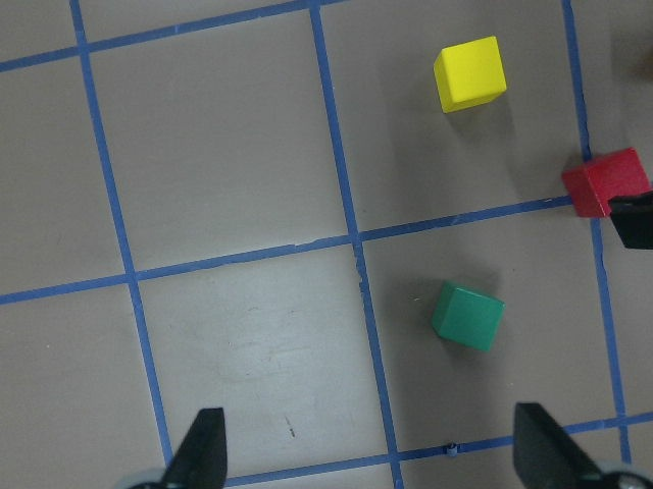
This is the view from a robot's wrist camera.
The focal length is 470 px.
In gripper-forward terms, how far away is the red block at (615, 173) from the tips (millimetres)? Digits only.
274
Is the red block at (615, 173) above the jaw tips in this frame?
yes
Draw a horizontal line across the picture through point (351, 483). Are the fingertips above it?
yes
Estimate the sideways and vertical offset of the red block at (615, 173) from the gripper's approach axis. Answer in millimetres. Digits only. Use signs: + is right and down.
[240, -92]
